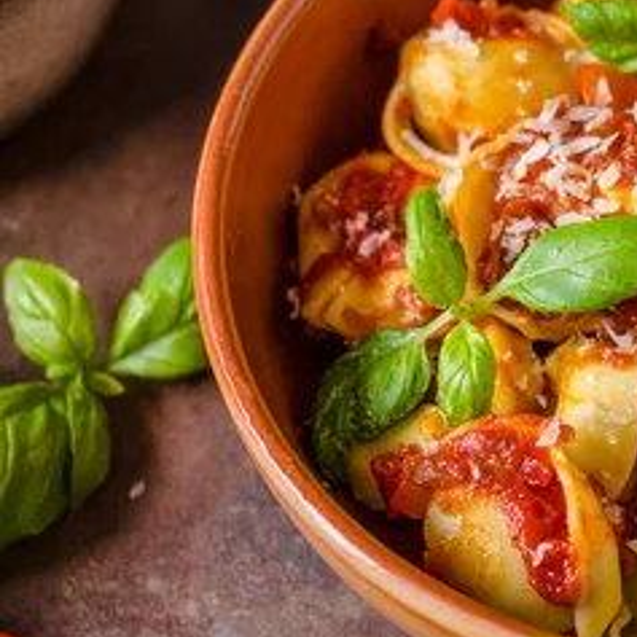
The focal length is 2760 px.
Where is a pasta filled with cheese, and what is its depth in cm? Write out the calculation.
Position in the image: (512, 522)
Edge pixels: (407, 447), (616, 614)
Span in pixels = √((616 - 407)² + (614 - 447)²) = 268 px
Actual span ≈ 4.8 cm
Depth = focal length × actual span / span in pixels = 2760 × 4.8 / 268 = 49.4 cm
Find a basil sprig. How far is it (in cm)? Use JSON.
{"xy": [466, 350], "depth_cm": 49.5}
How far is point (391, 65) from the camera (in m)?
0.578
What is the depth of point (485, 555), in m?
0.496
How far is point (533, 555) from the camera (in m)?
0.490
